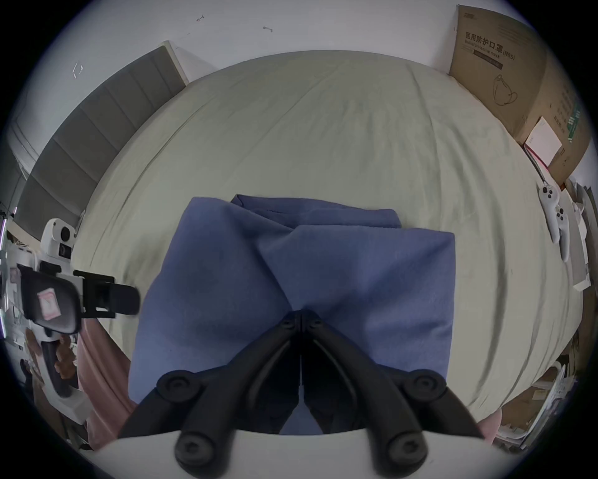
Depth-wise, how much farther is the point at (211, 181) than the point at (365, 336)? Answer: 82 millimeters behind.
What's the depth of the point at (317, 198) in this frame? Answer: Maybe 160 millimeters.
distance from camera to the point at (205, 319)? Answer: Close to 128 millimeters.
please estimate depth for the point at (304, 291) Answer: The camera is 124 millimeters from the point at (304, 291).
